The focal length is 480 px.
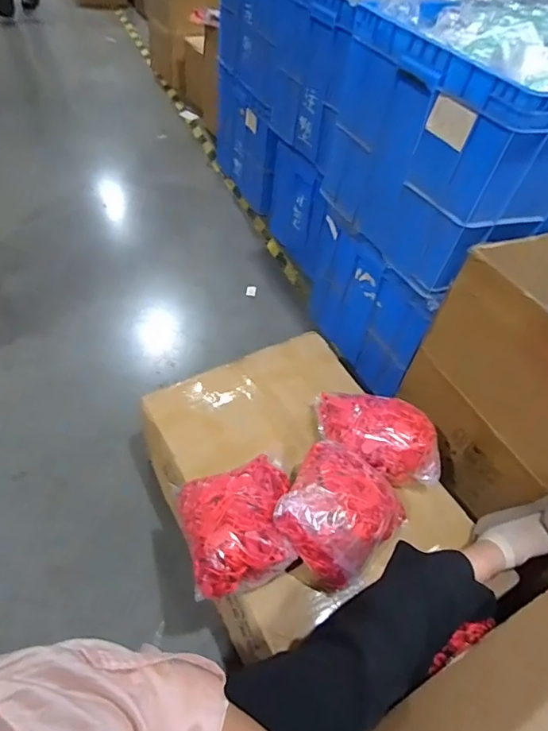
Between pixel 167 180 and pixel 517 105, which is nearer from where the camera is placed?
pixel 517 105

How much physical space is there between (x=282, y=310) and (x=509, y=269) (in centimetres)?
85.4

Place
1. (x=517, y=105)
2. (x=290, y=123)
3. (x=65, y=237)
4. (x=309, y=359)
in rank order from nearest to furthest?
1. (x=517, y=105)
2. (x=309, y=359)
3. (x=290, y=123)
4. (x=65, y=237)

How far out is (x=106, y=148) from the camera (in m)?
2.494

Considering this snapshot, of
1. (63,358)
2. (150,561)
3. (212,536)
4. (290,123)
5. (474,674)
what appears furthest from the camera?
(290,123)

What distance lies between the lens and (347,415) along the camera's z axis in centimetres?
88.3

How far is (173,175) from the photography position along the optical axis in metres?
2.244

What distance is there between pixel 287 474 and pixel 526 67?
2.814 feet

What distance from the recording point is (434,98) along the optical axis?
0.917 meters

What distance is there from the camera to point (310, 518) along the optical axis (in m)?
0.700

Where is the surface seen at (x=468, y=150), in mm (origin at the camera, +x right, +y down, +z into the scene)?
(339, -373, 893)

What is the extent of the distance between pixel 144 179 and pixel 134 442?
151.9 centimetres

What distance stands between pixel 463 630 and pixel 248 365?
2.229ft

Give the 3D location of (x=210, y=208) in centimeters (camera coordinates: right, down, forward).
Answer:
(-26.7, -63.8, 202.2)

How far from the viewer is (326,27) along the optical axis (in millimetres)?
1306

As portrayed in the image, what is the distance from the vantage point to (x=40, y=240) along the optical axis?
175.6 centimetres

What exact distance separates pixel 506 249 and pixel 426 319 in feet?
0.647

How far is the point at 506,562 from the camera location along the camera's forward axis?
0.766 metres

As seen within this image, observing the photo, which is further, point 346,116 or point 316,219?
point 316,219

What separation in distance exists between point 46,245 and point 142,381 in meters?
0.802

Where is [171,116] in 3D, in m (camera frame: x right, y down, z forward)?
(-0.529, -1.258, 2.531)

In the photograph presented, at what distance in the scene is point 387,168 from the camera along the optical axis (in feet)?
3.505

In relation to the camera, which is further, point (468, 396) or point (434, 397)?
point (434, 397)
